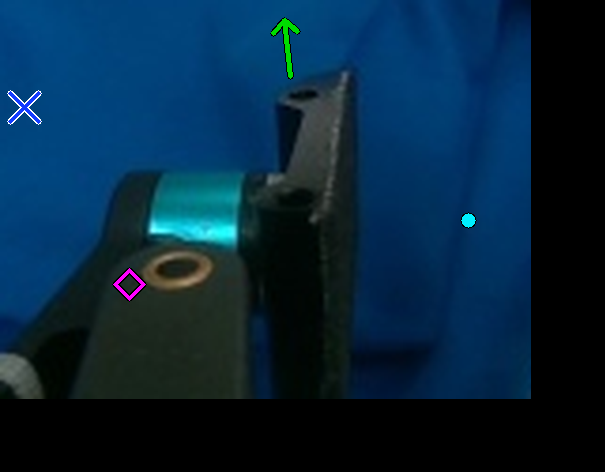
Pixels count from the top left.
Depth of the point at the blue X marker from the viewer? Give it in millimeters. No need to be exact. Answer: 164 mm
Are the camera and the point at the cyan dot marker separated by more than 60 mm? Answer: Yep
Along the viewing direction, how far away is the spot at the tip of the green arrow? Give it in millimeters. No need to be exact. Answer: 163 mm
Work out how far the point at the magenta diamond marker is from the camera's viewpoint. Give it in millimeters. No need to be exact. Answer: 72 mm
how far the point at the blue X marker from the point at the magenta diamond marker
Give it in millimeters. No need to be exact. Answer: 101 mm
